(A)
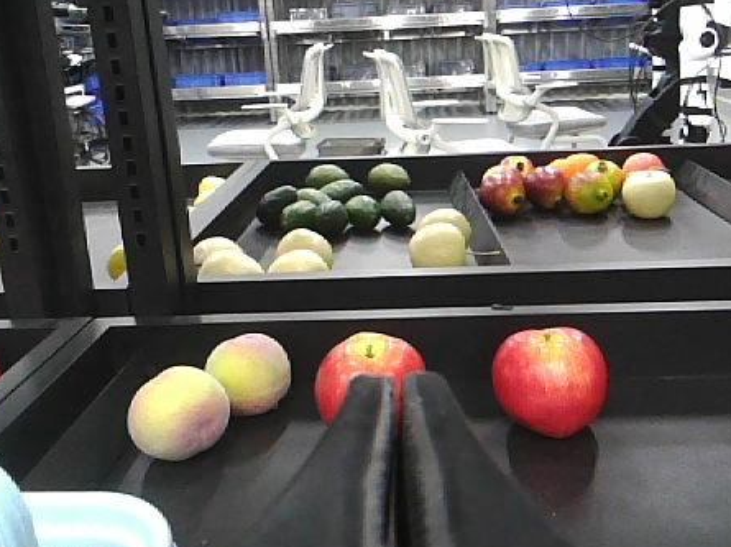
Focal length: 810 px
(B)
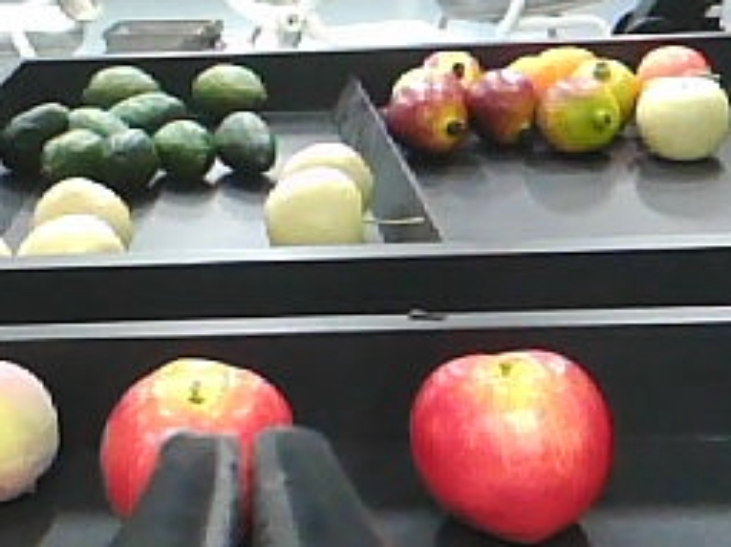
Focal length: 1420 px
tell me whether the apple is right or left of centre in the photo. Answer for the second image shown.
right
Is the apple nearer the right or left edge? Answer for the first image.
right
